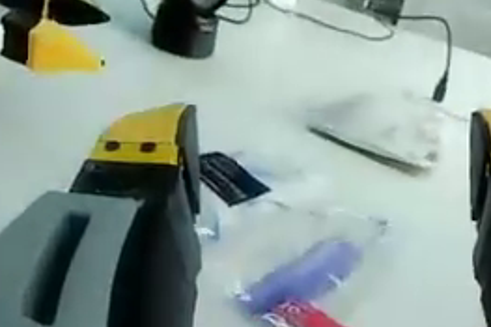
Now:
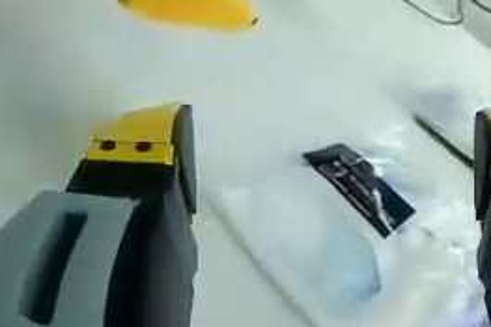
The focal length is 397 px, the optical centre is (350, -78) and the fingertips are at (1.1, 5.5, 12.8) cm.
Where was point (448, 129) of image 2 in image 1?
[345, 130]
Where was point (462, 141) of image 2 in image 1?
[358, 137]
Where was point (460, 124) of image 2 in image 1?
[361, 124]
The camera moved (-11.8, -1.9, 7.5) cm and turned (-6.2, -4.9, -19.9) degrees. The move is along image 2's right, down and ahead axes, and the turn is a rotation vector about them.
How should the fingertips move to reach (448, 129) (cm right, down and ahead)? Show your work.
Same point in image 1: (345, 130)
Lens distortion: too large to triangulate
Depth by eye ≈ 28.1 cm
Right of the camera ≈ 7.9 cm
Down from the camera ≈ 16.7 cm
Offset = (right, down, depth) - fingertips = (7.9, 16.7, 28.1) - (1.1, 5.5, 12.8) = (6.8, 11.2, 15.3) cm
Is that point where the fingertips would close? no
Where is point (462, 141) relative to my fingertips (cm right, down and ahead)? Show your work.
Same point in image 1: (358, 137)
Lens distortion: too large to triangulate
Depth by eye ≈ 27.2 cm
Right of the camera ≈ 8.8 cm
Down from the camera ≈ 17.3 cm
Offset = (right, down, depth) - fingertips = (8.8, 17.3, 27.2) - (1.1, 5.5, 12.8) = (7.7, 11.8, 14.4) cm
Is that point where the fingertips would close? no
